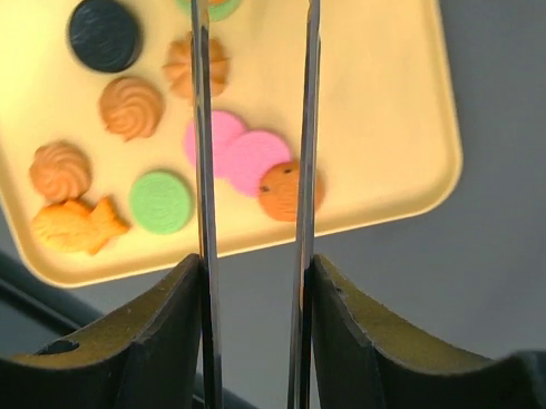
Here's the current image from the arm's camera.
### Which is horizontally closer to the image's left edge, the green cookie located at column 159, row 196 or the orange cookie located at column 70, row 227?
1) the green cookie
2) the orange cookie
2)

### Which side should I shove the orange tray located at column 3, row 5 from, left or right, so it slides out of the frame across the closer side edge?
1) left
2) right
2)

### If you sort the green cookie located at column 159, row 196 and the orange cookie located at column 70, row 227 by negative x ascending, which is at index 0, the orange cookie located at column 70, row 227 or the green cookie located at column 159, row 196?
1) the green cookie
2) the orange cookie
1)

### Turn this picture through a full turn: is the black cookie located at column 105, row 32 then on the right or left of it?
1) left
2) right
1)

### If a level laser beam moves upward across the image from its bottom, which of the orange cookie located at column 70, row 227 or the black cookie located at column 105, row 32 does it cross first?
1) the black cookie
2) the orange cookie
2)

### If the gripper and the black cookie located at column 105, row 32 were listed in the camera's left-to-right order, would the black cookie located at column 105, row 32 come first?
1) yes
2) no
1)

